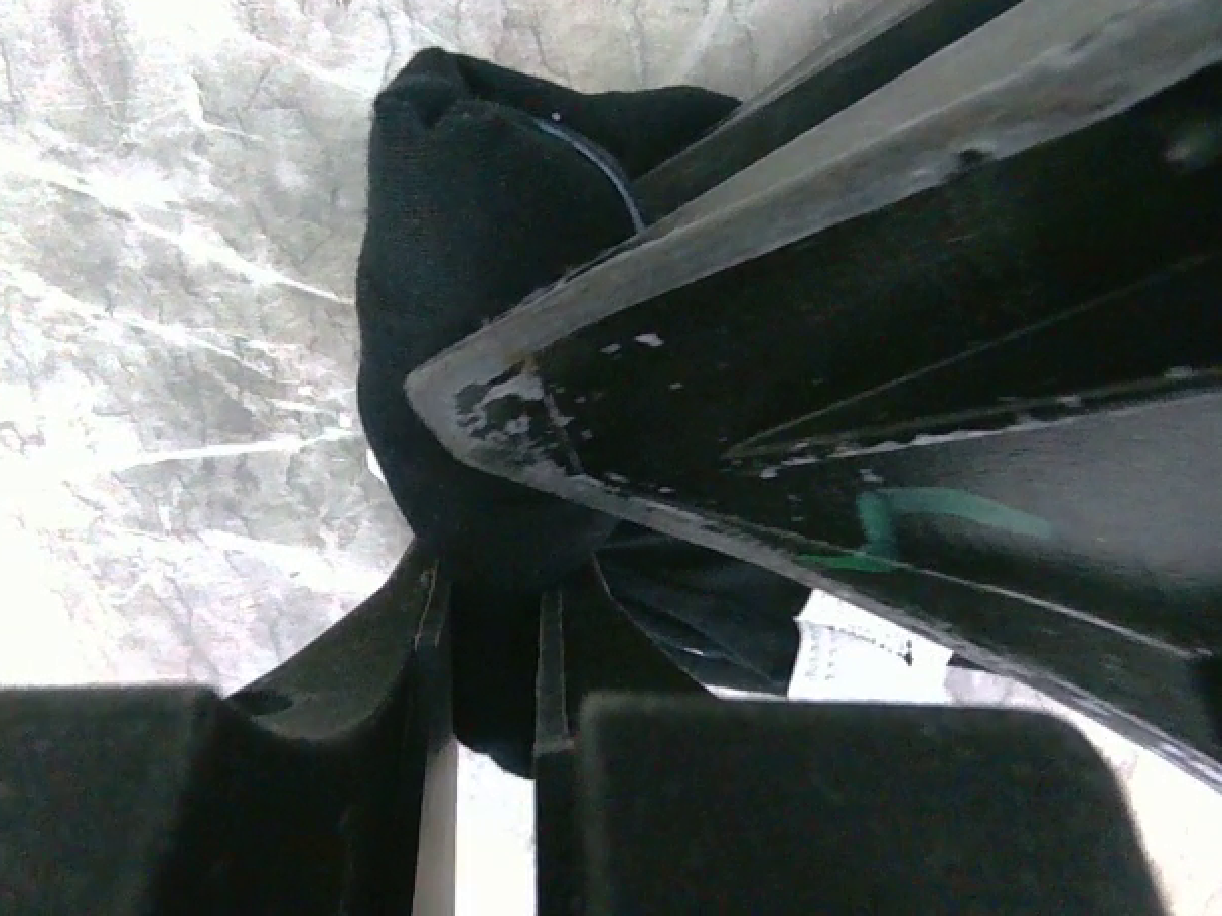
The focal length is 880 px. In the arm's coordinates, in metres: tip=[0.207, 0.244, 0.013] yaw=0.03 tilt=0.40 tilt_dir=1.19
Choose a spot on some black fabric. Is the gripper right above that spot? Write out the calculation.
Black fabric: at (492, 210)
Where the gripper would land: (501, 511)
Gap right in the picture ≈ -0.004 m
Gap up in the picture ≈ 0.064 m
Picture right, in the arm's axes = (cos(yaw), sin(yaw)) = (cos(0.03), sin(0.03)) = (1.000, 0.030)
Picture up, in the arm's axes = (-sin(yaw), cos(yaw)) = (-0.030, 1.000)
Move = gap right · picture right + gap up · picture up = -0.004 · (1.000, 0.030) + 0.064 · (-0.030, 1.000) = (-0.006, 0.064) m
Goal = tip + move = (0.207, 0.244) + (-0.006, 0.064) = (0.201, 0.308) m
Distance to move = √((-0.006)² + 0.064²) = 0.064 m
Lined up (within 0.02 m)? 0.064 ≥ 0.02, so no
